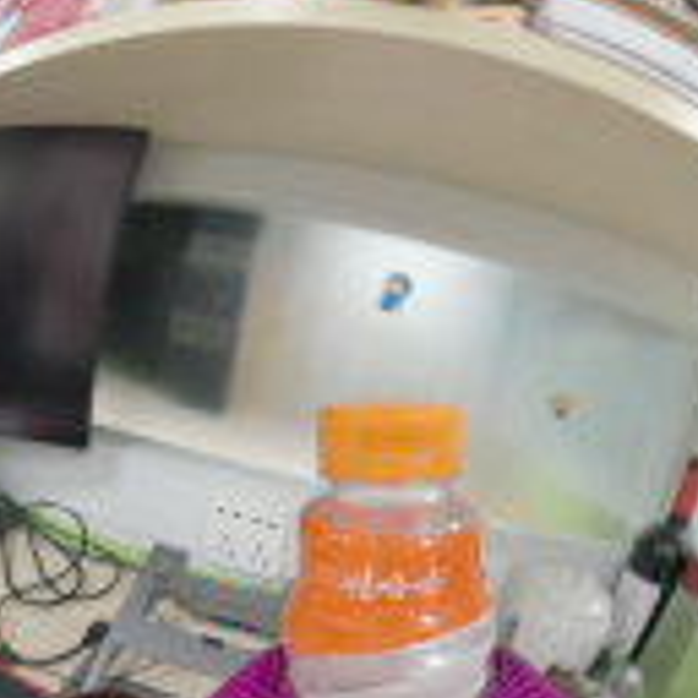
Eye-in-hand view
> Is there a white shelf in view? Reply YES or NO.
YES
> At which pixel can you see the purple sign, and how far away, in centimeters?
not in this picture
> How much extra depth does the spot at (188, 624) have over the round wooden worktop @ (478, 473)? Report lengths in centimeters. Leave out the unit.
not in view
